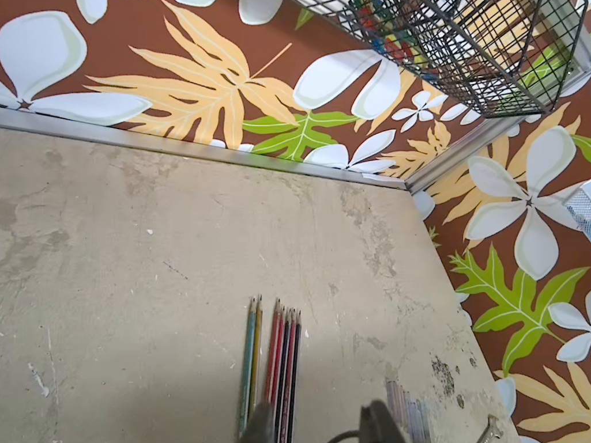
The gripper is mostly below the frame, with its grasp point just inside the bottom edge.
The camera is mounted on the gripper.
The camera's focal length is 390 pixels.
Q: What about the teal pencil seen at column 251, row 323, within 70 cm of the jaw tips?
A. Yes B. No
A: A
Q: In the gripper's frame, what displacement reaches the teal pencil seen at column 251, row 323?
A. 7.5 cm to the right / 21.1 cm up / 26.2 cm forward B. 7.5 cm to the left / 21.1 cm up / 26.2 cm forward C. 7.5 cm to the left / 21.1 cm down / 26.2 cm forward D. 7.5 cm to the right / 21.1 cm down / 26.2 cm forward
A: C
